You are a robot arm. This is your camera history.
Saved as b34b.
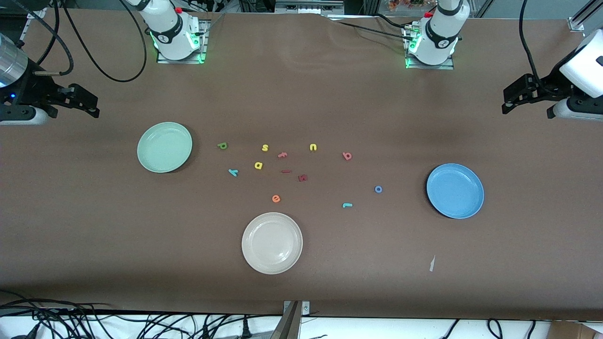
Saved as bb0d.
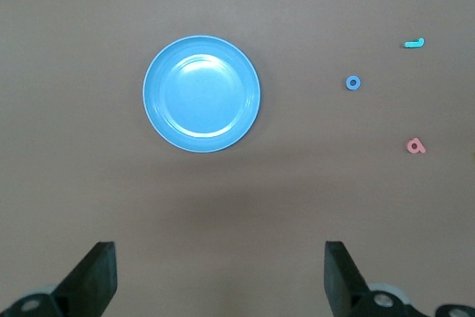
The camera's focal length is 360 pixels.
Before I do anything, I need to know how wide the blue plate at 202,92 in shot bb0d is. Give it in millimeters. 200
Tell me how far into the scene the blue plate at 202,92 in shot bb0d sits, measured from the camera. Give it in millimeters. 615
